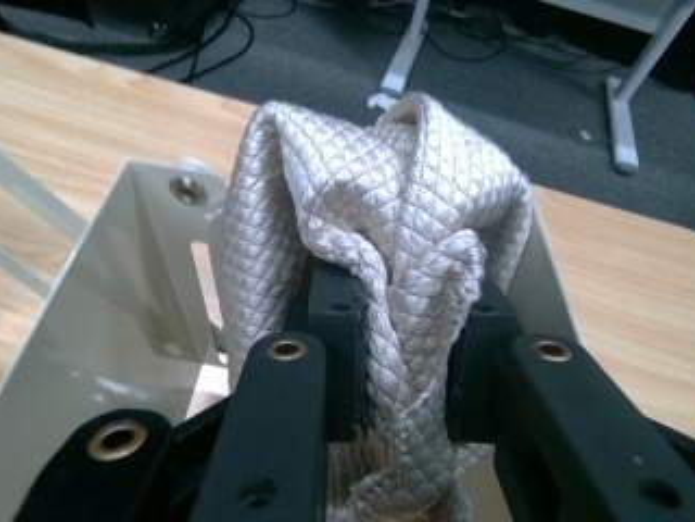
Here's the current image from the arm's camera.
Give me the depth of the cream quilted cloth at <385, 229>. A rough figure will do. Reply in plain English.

It's about 86 mm away.

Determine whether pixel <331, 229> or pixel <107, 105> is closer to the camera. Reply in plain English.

Closer: pixel <331, 229>

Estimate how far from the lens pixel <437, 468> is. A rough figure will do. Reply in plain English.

The camera is 85 mm from pixel <437, 468>.

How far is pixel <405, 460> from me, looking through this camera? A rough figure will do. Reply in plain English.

It's roughly 83 mm from the lens.

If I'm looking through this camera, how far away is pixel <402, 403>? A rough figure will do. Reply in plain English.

The camera is 81 mm from pixel <402, 403>.

